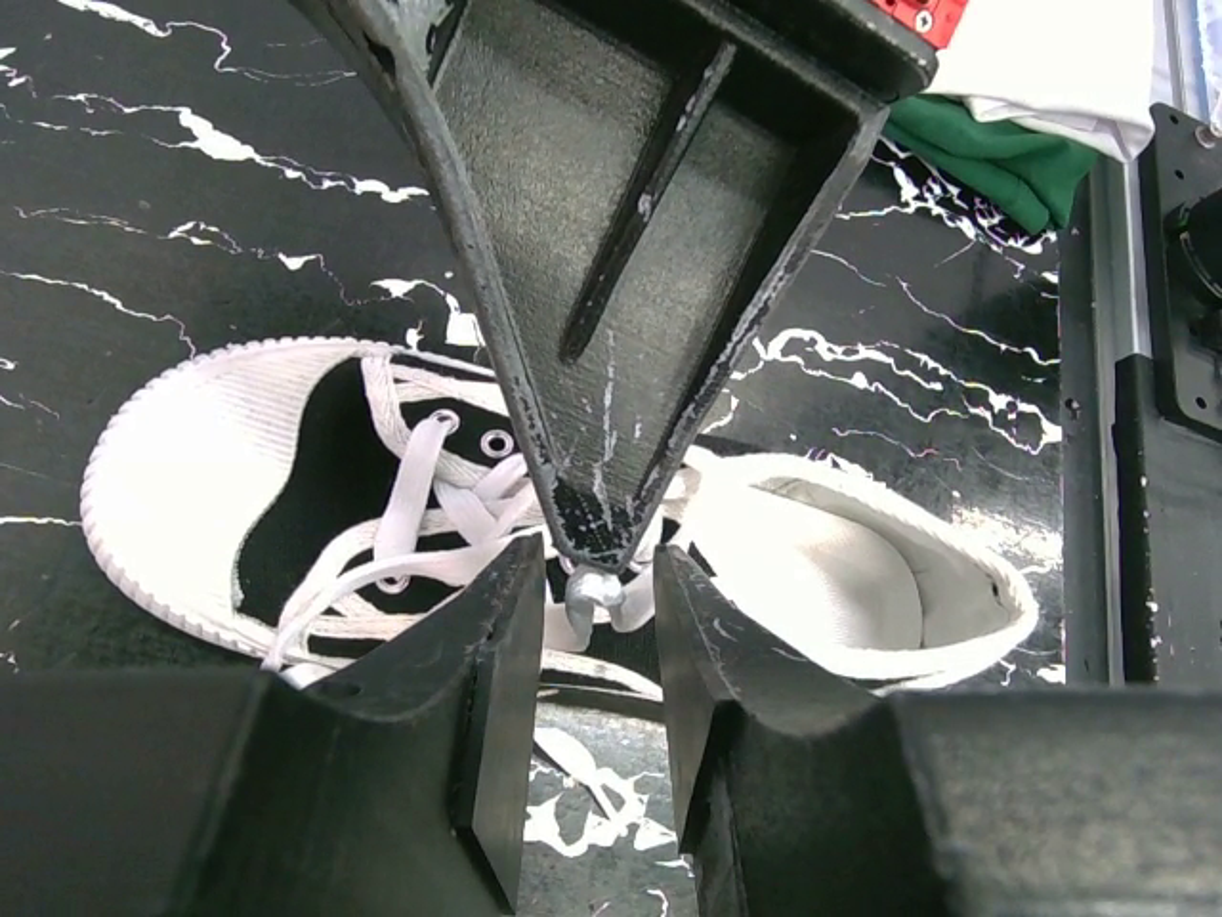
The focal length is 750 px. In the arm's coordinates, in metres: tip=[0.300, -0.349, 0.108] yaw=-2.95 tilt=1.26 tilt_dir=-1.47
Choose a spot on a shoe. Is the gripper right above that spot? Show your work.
Shoe: at (291, 497)
Going straight down, the gripper lands at: (604, 562)
Gap right in the image ≈ -0.069 m
Gap up in the image ≈ 0.025 m
Image right, in the arm's axes = (cos(yaw), sin(yaw)) = (cos(-2.95), sin(-2.95)) = (-0.982, -0.190)
Image up, in the arm's axes = (-sin(yaw), cos(yaw)) = (0.190, -0.982)
Move = gap right · image right + gap up · image up = -0.069 · (-0.982, -0.190) + 0.025 · (0.190, -0.982) = (0.073, -0.011) m
Goal = tip + move = (0.300, -0.349) + (0.073, -0.011) = (0.373, -0.360) m
Distance to move = √(0.073² + (-0.011)²) = 0.074 m
Lined up (within 0.02 m)? 0.074 ≥ 0.02, so no
